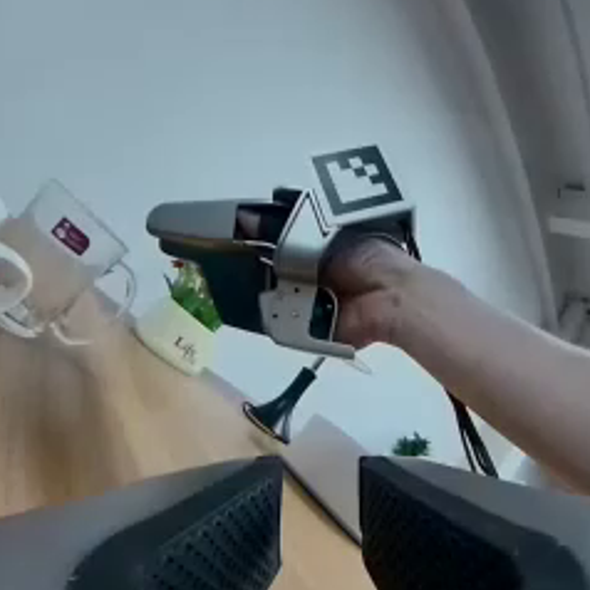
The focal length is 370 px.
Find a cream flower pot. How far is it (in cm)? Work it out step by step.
Location: (167, 330)
Endpoints: (144, 313), (209, 362)
Apparent span = √((209 − 144)² + (362 − 313)²) = 81 px
Actual span ≈ 12.7 cm
Depth = focal length × actual span / apparent span = 370 × 12.7 / 81 = 58.0 cm
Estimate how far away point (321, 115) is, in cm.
136.0
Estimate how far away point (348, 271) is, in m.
0.261
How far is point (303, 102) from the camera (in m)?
1.309
